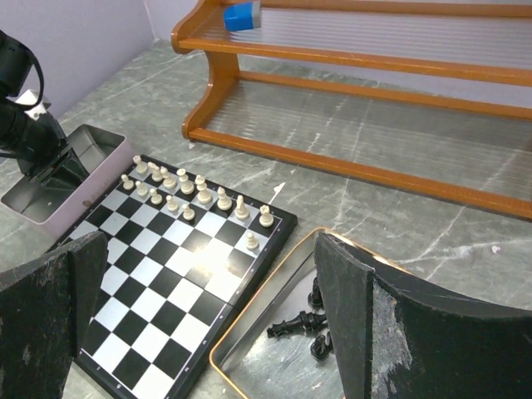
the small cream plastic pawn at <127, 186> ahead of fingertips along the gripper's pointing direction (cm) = 28.3
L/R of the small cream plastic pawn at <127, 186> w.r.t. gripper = left
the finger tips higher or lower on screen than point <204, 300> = higher
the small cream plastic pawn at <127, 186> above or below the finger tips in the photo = above
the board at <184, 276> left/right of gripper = left
